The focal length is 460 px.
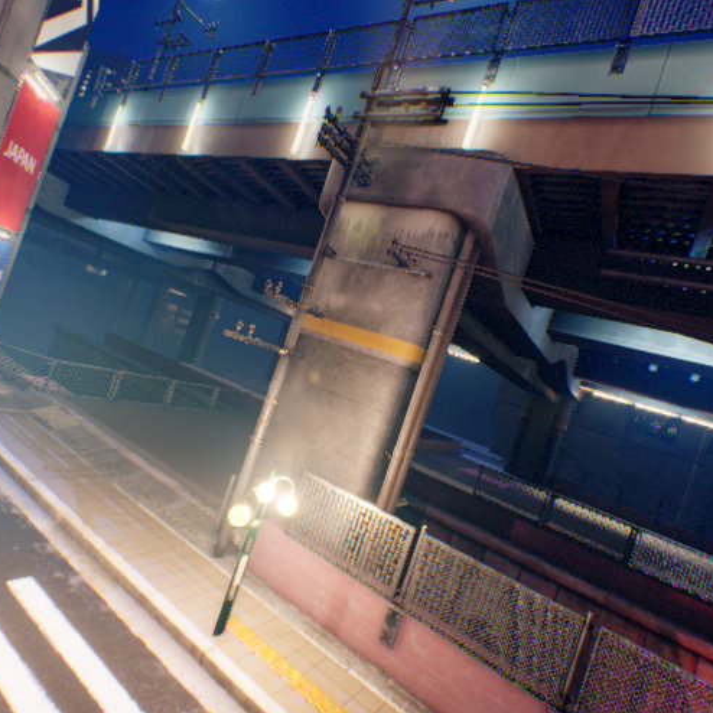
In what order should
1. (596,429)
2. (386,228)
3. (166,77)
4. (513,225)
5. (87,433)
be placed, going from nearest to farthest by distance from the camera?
(386,228) → (513,225) → (87,433) → (166,77) → (596,429)

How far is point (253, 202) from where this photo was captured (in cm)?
1779

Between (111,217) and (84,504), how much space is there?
21.1 m

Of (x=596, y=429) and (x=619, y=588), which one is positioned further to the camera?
(x=596, y=429)

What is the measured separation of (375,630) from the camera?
734 centimetres

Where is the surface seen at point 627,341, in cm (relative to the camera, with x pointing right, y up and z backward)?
(908, 55, -1635)

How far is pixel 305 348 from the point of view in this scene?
10.8 meters

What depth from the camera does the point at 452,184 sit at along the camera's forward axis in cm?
958

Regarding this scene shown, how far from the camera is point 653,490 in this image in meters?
42.4

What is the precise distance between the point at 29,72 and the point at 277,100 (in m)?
7.02

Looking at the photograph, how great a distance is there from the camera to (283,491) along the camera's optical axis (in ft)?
34.0

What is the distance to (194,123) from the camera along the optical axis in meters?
15.4

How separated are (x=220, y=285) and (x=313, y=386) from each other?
103 ft

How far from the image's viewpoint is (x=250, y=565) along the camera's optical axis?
863 cm

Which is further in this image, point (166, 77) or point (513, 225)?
point (166, 77)

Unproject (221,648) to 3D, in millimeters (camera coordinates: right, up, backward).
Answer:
(-1893, -4029, -6377)

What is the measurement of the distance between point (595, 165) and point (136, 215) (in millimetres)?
20537

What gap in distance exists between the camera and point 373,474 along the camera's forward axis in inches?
383

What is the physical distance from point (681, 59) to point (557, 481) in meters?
32.4

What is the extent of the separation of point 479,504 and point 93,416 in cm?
1356

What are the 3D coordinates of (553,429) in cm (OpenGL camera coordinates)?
(1485, -548, -3662)

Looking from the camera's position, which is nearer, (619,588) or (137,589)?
(137,589)

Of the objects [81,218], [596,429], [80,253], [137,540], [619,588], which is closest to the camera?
[137,540]
